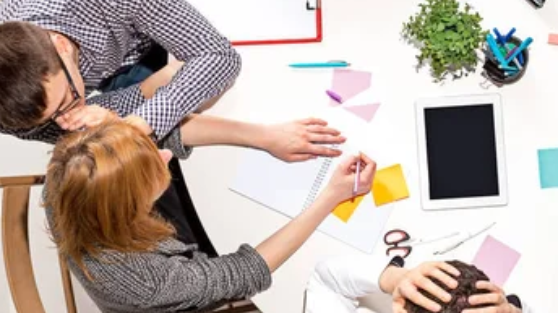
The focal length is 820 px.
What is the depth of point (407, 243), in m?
1.756
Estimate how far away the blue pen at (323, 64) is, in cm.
179.2
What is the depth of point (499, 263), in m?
1.755
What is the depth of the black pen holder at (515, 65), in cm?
177.9
